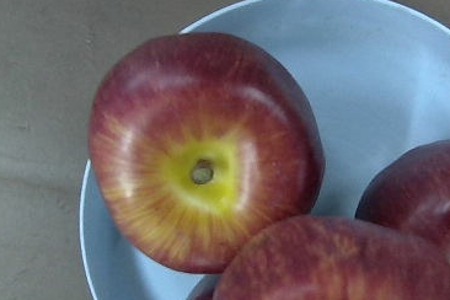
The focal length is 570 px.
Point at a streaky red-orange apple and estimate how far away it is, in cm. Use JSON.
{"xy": [205, 146], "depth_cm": 16.6}
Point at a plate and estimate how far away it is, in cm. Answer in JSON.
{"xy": [392, 81], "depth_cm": 22.6}
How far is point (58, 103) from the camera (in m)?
0.231
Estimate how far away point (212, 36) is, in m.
0.179
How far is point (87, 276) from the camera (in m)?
0.222
